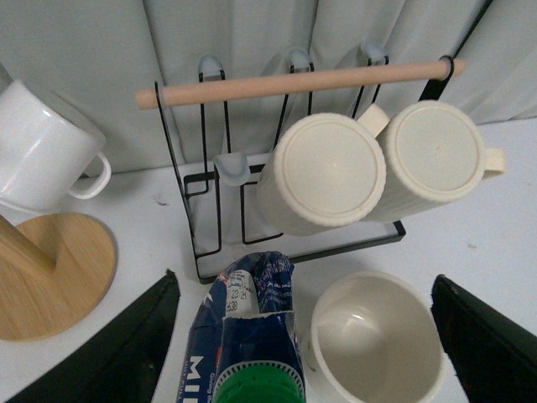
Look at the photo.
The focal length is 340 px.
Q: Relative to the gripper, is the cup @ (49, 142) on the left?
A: yes
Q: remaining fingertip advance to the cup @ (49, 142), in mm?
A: Roughly 129 mm ahead of the tips.
